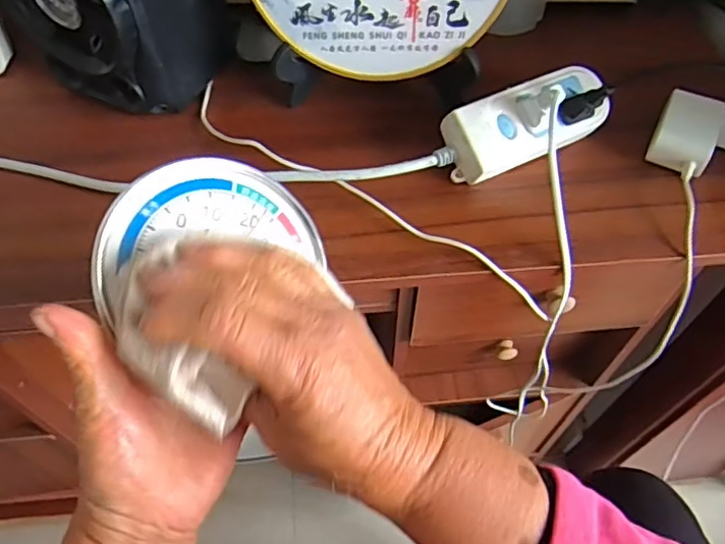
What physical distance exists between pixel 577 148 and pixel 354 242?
201 millimetres

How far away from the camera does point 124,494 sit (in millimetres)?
279

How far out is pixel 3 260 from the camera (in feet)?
1.39

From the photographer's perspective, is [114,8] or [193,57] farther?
[193,57]

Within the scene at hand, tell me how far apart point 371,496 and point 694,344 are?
526 millimetres

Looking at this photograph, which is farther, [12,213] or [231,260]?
[12,213]

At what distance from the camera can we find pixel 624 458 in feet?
2.72

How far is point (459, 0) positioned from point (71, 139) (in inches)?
12.43

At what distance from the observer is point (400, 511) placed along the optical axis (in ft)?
0.89

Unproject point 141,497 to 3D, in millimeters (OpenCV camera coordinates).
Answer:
(-105, 107, 284)

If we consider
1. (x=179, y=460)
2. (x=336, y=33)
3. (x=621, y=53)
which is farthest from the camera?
(x=621, y=53)

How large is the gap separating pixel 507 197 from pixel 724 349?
333 millimetres

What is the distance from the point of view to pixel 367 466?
0.847ft

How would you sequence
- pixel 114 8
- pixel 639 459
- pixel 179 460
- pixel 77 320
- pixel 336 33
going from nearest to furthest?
pixel 77 320 < pixel 179 460 < pixel 114 8 < pixel 336 33 < pixel 639 459

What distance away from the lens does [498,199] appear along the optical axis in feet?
1.45

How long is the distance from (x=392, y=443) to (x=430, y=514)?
0.04 meters

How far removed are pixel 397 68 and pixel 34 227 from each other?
0.974 ft

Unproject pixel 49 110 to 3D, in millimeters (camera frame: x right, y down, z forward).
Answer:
(-256, -132, 489)

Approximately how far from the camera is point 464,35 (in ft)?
1.44

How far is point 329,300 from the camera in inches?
11.49

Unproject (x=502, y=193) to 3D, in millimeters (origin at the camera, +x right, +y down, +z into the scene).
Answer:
(105, -59, 444)

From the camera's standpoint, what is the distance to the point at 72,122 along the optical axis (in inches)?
18.96

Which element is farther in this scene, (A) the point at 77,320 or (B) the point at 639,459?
(B) the point at 639,459
